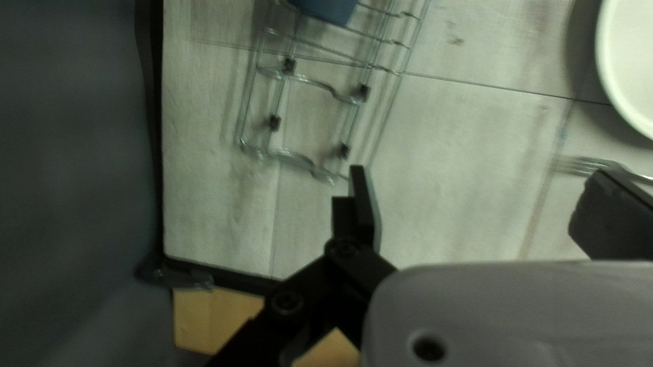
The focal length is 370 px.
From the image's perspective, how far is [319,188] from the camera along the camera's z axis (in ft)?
1.620

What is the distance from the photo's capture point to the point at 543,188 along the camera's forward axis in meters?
0.459

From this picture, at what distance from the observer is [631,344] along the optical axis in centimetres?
6.5

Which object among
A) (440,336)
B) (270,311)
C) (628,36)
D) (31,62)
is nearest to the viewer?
(440,336)

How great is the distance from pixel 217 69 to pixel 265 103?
0.072m

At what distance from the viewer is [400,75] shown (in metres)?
0.439

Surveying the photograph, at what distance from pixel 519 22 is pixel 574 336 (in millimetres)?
436

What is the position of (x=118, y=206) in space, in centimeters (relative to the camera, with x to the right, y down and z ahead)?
(-27.4, 3.0, 48.8)

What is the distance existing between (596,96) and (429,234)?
0.829 ft

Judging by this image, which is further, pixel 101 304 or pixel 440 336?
pixel 101 304

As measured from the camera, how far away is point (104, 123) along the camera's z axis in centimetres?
44.3

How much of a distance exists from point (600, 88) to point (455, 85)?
16.1cm

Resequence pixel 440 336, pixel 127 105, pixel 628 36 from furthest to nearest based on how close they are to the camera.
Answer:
pixel 127 105, pixel 628 36, pixel 440 336

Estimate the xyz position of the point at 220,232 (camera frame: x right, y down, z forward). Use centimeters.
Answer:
(-15.0, 7.0, 53.0)

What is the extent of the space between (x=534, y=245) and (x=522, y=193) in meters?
0.076

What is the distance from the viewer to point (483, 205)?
0.474m

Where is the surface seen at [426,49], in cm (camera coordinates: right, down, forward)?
(11.9, -15.7, 42.7)

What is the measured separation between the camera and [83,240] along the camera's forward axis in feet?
1.429

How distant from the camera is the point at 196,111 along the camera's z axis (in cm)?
48.0

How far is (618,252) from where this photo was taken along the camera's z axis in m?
0.126

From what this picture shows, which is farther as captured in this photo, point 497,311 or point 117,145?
point 117,145

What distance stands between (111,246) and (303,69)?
1.119ft

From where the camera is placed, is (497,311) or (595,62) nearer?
(497,311)
